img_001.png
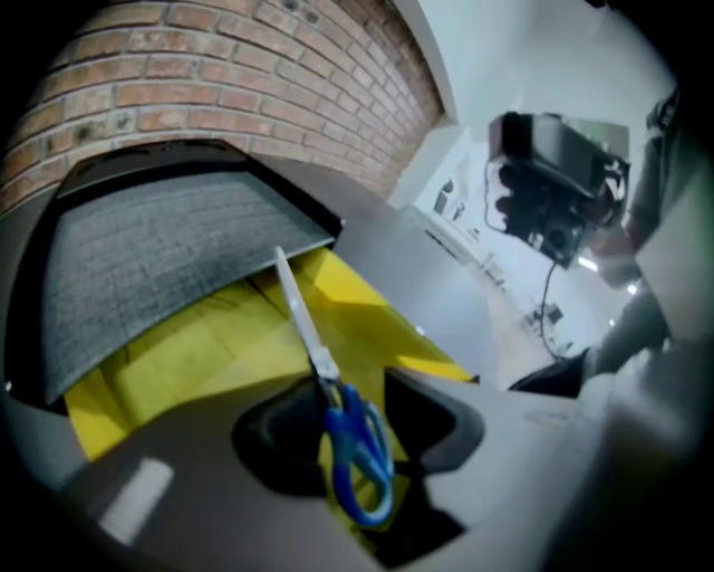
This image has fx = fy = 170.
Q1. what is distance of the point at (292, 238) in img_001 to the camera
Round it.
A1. About 5 in.

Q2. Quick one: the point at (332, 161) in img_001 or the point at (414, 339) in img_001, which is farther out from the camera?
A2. The point at (332, 161) in img_001, it's more distant.

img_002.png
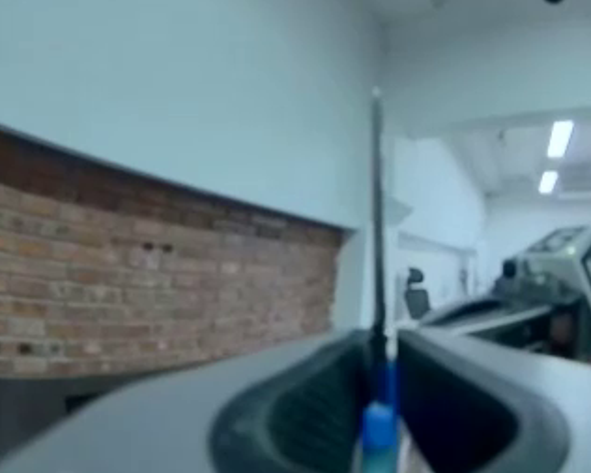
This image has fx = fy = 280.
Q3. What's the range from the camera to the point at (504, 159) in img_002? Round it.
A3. 139 in.

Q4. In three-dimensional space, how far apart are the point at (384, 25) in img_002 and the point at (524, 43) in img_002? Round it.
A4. 43 in

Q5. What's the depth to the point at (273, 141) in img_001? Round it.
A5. I'd estimate 15 in.

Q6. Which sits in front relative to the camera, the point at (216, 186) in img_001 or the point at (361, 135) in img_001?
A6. Should be the point at (216, 186) in img_001.

